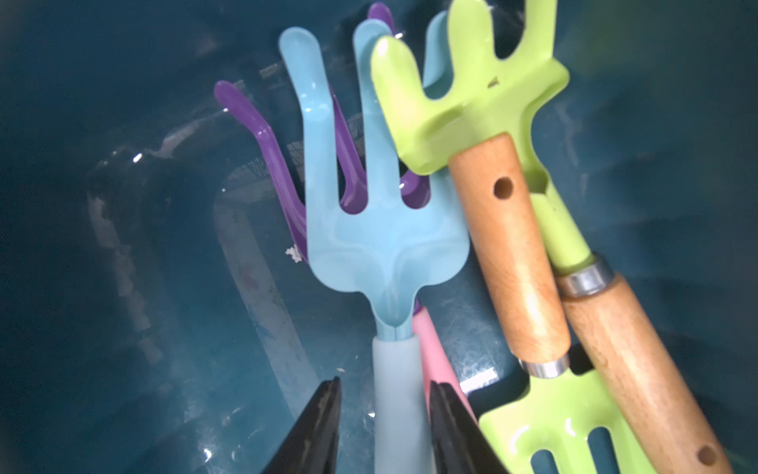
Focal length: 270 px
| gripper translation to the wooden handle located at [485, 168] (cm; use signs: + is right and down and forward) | 3, -7, 2 |
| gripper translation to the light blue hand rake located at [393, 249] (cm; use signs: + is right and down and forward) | 0, -4, 3 |
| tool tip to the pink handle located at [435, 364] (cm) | 3 |
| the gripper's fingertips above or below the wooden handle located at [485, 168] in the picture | below |
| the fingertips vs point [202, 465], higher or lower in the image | higher |
